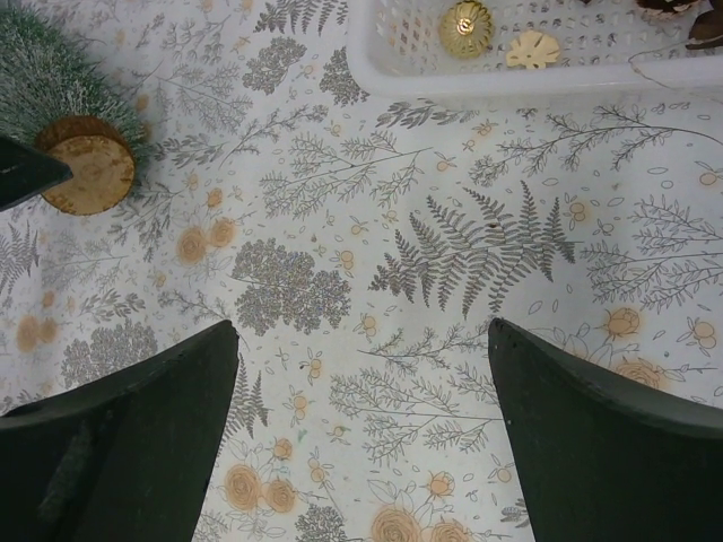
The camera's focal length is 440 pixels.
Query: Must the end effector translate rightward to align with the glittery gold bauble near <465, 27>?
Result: yes
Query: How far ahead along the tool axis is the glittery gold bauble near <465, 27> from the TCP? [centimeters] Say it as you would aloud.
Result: twenty-seven centimetres
